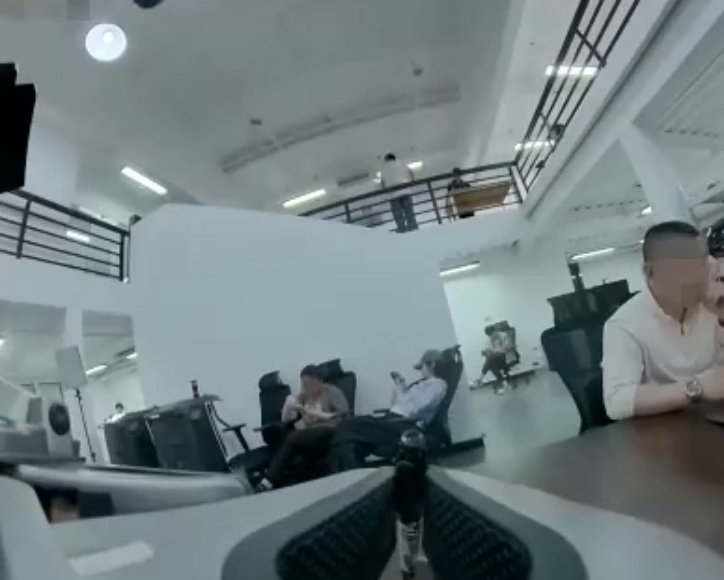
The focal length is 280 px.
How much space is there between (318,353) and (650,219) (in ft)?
18.558

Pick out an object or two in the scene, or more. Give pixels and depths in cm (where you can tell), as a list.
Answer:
- pen (411, 513)
- seated person (670, 347): 49.9 cm

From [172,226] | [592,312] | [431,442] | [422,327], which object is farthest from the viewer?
[172,226]

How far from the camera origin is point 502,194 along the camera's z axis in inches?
172.24

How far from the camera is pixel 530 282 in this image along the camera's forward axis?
470.3 centimetres

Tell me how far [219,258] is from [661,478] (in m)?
3.690

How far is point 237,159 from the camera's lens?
259.06 inches

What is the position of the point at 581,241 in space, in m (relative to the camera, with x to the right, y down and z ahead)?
(4.420, -1.160, 4.754)

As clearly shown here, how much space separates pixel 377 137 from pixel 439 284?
514.7cm

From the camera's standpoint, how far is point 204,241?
10.813 feet

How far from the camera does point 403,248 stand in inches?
110.52

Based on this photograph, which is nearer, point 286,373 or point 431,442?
point 431,442

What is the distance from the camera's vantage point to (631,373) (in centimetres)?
53.2

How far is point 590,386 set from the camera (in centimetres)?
91.4

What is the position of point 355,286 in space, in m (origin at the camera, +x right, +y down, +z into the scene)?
(-0.066, -0.038, 2.790)

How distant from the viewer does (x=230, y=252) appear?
317.2 cm

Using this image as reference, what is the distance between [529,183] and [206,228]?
4775 mm

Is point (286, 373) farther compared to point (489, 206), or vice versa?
point (489, 206)
